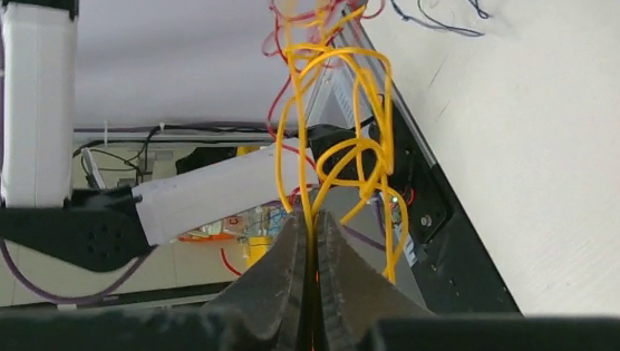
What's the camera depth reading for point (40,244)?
roughly 44.9 cm
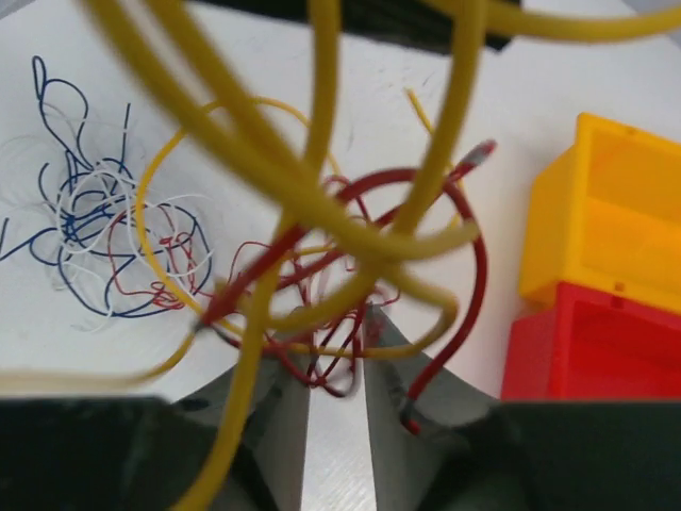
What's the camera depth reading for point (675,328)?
roughly 26.7 cm
